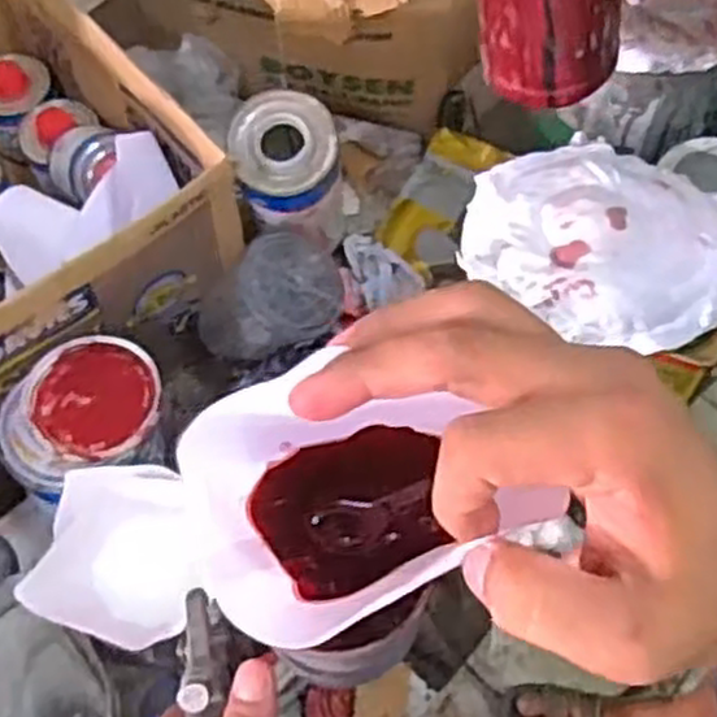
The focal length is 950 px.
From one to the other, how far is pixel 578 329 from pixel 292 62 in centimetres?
48.0

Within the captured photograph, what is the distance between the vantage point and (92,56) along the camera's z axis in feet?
2.68

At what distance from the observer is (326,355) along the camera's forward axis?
0.29 m

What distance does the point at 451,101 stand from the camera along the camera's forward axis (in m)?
0.93

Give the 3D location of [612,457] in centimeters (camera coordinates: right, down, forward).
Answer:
(6.8, 2.6, 25.1)

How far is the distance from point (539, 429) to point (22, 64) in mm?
810

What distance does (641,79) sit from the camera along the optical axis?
0.75 meters

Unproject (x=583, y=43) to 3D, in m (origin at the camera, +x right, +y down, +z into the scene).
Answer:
(0.147, -0.204, 0.608)

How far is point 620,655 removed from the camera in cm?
24.5

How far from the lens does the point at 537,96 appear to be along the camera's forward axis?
649 millimetres

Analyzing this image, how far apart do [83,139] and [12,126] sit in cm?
12.8

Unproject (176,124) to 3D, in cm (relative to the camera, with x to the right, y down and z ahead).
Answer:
(-13.9, -18.1, 74.0)

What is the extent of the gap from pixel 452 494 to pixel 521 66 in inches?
17.22

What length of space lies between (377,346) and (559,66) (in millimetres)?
411

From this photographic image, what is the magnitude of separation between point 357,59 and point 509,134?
0.17m

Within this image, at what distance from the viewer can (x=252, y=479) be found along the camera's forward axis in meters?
0.33

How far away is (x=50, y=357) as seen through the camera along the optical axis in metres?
0.70

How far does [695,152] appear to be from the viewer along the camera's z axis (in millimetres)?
809
